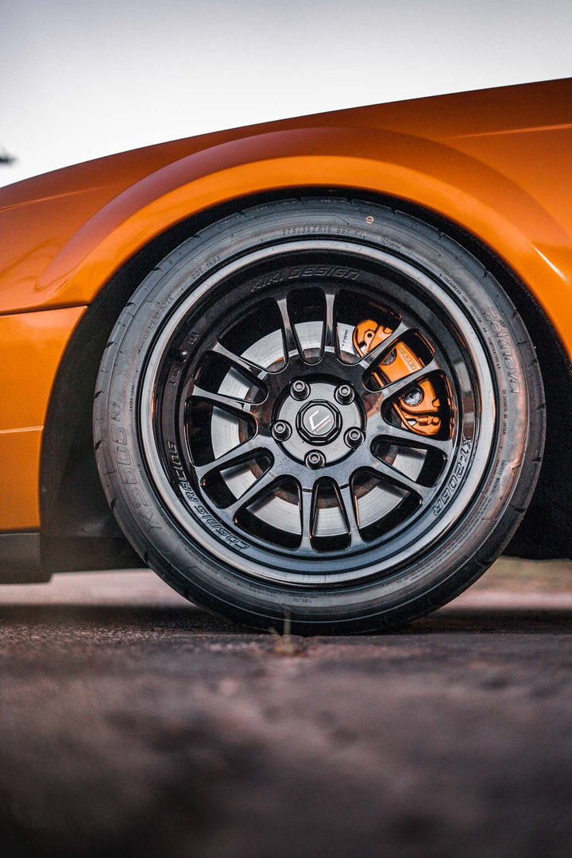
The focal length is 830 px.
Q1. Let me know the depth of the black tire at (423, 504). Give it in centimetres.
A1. 119.9 centimetres.

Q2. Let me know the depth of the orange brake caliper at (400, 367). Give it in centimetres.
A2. 127.2 centimetres.

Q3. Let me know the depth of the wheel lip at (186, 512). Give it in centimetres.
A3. 119.8 centimetres.

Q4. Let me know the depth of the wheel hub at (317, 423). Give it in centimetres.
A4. 123.0 centimetres.

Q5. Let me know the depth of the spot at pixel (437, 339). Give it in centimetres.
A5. 122.6 centimetres.

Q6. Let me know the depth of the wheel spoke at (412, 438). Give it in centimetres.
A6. 122.5 centimetres.

